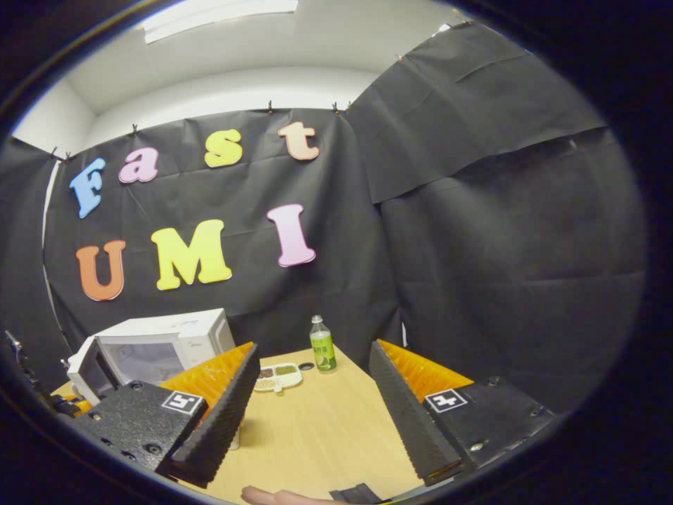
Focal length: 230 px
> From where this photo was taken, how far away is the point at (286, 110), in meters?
roughly 1.01 m
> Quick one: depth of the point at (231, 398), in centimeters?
roughly 7 cm
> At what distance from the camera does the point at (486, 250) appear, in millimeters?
roughly 583 mm
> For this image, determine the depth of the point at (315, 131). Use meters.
roughly 1.04 m
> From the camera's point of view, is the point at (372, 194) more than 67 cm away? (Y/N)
Y
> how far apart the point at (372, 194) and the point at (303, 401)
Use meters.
roughly 0.99 m
